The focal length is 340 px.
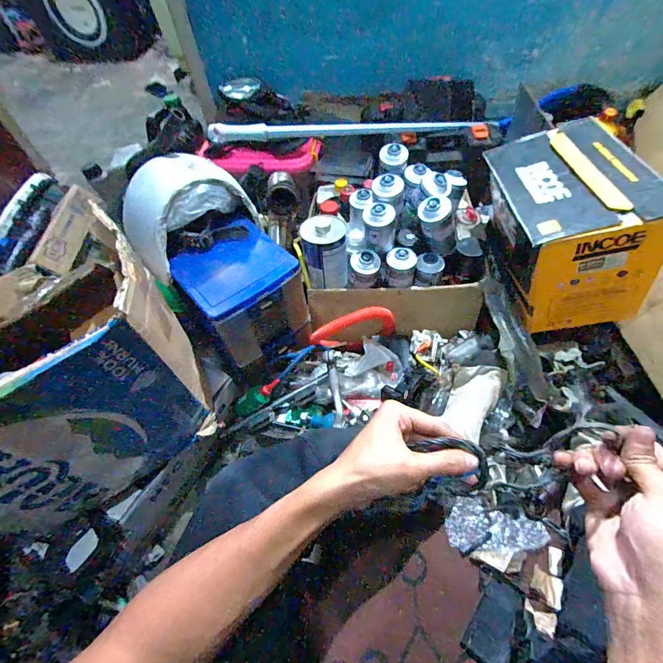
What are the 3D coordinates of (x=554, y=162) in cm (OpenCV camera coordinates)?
(39.4, -29.9, 60.9)

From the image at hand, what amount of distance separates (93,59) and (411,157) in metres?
1.920

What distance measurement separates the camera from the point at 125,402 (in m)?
0.454

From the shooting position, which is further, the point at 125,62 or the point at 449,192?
the point at 125,62

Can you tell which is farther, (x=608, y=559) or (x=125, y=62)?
(x=125, y=62)

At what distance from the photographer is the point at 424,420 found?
0.318 meters

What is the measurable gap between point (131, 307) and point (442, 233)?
0.597m

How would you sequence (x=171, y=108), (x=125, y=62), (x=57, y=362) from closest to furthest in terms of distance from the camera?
(x=57, y=362) → (x=171, y=108) → (x=125, y=62)

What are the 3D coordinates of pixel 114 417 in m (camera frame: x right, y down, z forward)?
(-0.287, 0.113, 0.456)

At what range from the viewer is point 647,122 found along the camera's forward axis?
3.039ft

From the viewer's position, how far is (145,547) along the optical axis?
58.4 cm

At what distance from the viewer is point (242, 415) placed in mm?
681

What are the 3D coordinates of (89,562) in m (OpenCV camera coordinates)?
(-0.376, 0.358, 0.534)

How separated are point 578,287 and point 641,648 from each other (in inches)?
19.81

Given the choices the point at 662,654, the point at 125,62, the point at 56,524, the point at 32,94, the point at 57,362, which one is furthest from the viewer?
the point at 125,62

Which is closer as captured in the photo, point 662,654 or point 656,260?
point 662,654

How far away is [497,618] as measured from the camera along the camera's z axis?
55.3cm

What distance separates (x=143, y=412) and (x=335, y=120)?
3.127 feet

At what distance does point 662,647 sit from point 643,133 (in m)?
1.219

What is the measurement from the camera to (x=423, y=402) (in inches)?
28.38

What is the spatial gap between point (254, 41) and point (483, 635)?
140.2 centimetres

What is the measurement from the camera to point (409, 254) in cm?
72.0

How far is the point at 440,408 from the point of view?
28.17 inches
